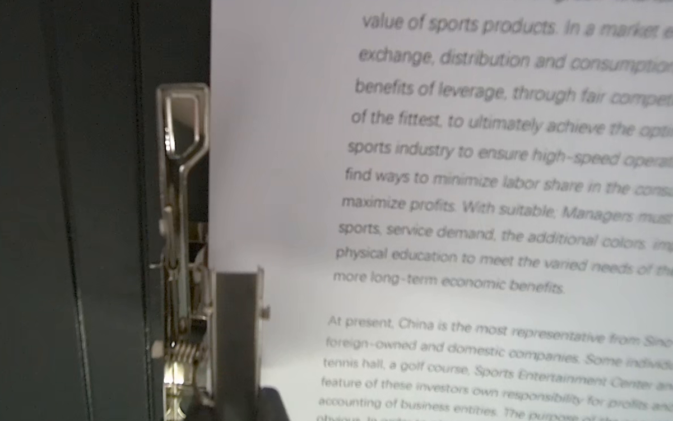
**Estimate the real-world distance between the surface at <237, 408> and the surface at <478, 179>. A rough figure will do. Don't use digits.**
eight centimetres

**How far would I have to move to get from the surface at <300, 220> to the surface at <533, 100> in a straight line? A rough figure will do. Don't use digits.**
six centimetres

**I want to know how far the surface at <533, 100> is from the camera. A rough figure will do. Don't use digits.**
ten centimetres

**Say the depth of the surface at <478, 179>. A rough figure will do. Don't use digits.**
eleven centimetres

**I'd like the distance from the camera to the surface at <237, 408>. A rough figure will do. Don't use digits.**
eight centimetres

